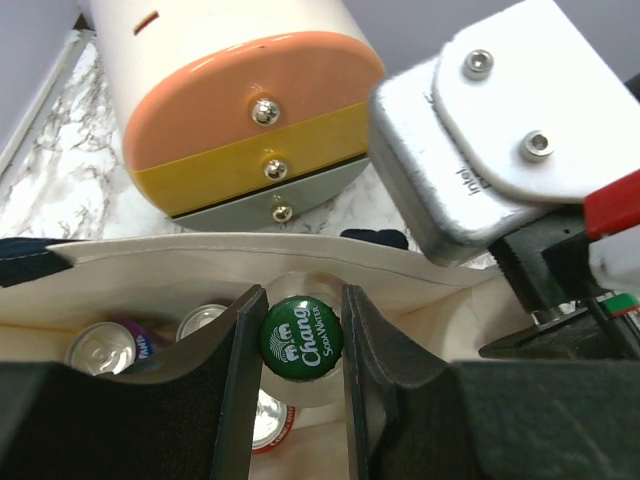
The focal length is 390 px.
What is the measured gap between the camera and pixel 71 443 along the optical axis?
40 mm

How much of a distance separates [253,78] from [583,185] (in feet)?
0.78

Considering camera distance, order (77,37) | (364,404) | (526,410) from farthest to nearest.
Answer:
(77,37)
(364,404)
(526,410)

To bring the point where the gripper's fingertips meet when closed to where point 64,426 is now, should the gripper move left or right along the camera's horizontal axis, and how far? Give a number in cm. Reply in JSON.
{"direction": "left", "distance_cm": 1.9}

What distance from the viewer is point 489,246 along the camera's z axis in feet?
0.25

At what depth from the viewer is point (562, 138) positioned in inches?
2.76

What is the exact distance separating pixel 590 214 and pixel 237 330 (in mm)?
81

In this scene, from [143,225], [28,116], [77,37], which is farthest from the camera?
[77,37]

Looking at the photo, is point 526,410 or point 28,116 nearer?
point 526,410

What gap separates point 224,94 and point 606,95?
0.788 ft

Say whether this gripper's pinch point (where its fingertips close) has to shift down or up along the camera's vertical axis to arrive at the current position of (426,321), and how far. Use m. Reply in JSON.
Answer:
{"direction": "down", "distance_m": 0.036}

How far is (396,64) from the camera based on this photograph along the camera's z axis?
22.56 inches

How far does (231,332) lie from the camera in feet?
0.32

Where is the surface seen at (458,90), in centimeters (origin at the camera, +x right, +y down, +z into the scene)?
(2.6, -3.0, 7.5)

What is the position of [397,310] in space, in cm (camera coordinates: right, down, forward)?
(5.6, 5.0, 29.8)

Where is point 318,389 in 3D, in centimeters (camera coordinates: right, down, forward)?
(-0.2, 6.1, 16.5)

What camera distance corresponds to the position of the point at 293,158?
0.36 m

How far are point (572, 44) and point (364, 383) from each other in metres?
0.08

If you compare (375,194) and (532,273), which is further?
(375,194)

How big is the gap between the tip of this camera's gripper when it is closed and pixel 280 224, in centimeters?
33.8

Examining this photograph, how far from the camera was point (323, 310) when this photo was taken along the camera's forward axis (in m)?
0.12

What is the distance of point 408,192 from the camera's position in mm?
83

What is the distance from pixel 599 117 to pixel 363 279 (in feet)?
0.58

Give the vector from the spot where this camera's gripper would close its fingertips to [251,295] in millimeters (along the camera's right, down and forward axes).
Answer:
(-17, -2, -18)

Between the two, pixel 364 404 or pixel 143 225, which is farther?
pixel 143 225

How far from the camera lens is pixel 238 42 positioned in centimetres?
24.5
